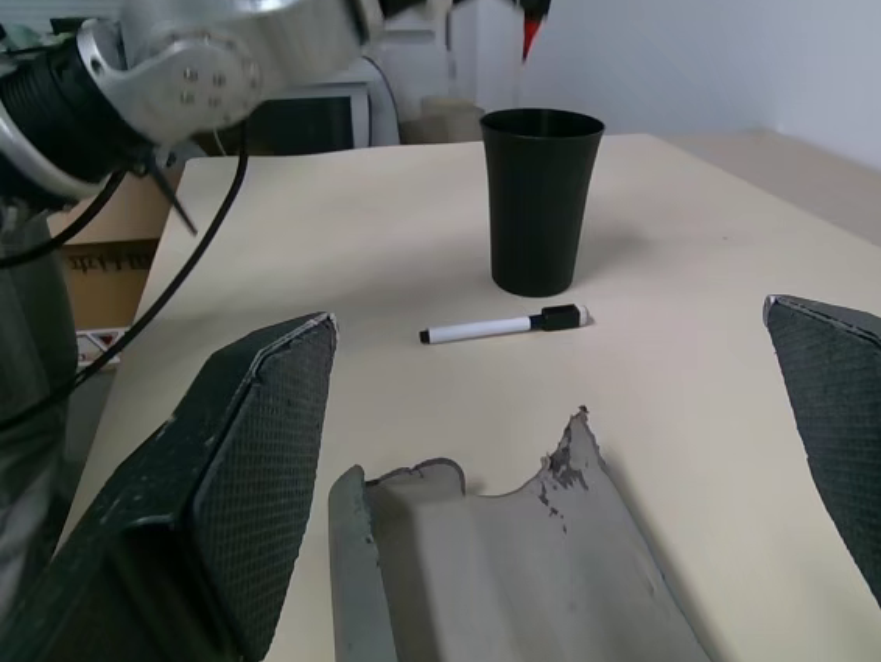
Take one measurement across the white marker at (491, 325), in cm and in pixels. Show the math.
Real size ≈ 11.2 cm
Endpoints: (420, 334), (588, 315)
Apparent size = √((588 - 420)² + (334 - 315)²) = 169 px
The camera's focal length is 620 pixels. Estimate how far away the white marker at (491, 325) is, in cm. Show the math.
Depth = focal length · real size / apparent size = 620 · 11.2 / 169 = 41.1 cm
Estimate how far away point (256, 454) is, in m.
0.068
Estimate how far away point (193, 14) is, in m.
0.266
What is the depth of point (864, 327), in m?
0.078
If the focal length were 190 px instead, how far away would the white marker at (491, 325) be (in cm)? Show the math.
Depth = focal length · real size / apparent size = 190 · 11.2 / 169 = 12.6 cm
